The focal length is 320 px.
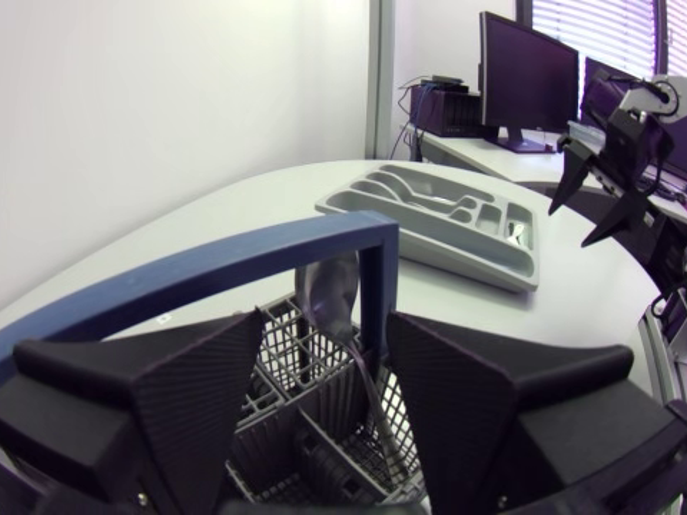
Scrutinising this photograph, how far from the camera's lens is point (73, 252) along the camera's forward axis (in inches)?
17.32

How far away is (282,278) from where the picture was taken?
1.441 ft

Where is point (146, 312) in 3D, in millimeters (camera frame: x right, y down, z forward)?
(-53, 16, 76)

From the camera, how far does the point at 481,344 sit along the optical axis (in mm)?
65

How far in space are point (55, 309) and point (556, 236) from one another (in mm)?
721

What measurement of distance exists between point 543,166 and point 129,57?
1299 mm

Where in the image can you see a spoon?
(334, 293)

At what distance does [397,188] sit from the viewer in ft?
2.12

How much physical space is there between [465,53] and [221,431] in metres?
2.17

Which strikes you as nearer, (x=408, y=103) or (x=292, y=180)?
(x=292, y=180)

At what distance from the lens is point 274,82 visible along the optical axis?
2.553 feet

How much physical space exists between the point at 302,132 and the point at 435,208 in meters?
0.55

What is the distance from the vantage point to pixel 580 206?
3.897 ft

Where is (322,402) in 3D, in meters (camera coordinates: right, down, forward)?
(-0.011, 0.084, 0.174)

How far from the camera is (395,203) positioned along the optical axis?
526 mm

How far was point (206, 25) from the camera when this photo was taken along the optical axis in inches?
20.81

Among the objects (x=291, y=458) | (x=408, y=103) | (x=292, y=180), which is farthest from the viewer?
(x=408, y=103)

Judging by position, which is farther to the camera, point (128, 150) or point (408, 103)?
point (408, 103)
